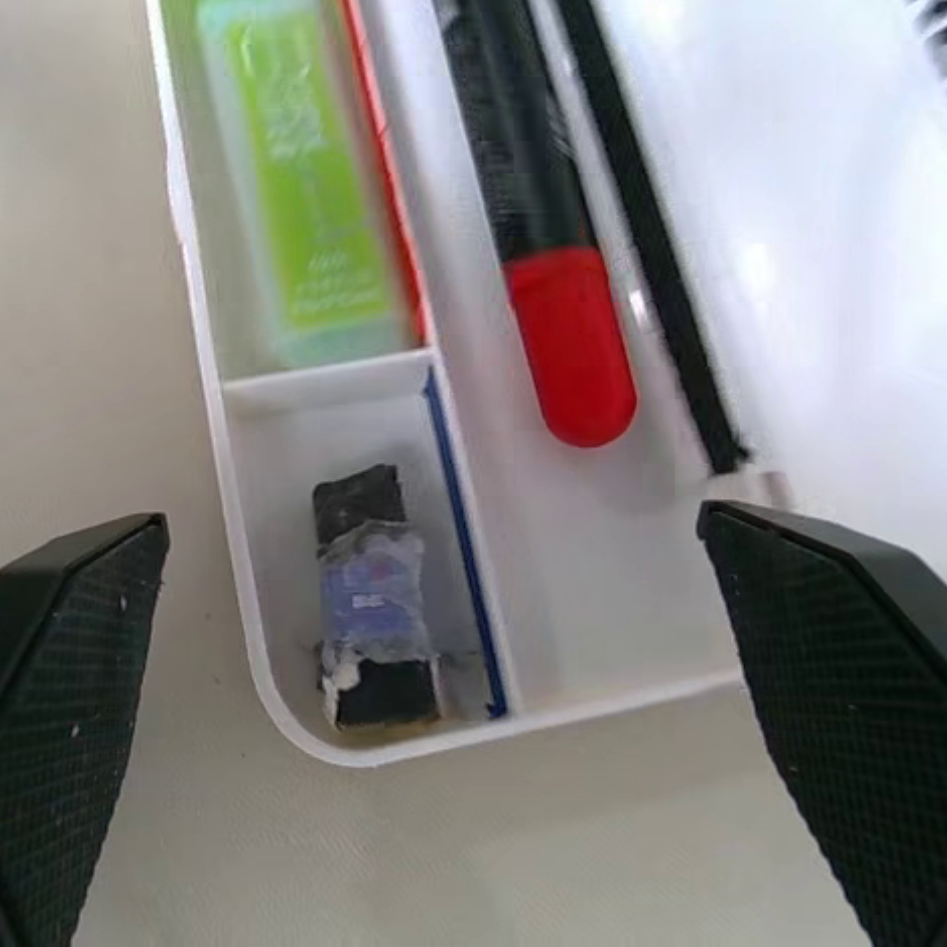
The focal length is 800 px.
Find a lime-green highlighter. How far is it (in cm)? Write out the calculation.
Location: (307, 186)
Edge pixels: (232, 178), (364, 152)
Size in pixels = sqrt((364 - 232)^2 + (178 - 152)^2) = 135 px
True size ≈ 2.5 cm
Distance = focal length * true size / size in pixels = 800 * 2.5 / 135 = 14.8 cm
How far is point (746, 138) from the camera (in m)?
0.141
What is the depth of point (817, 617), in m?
0.076
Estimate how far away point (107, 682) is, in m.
0.080
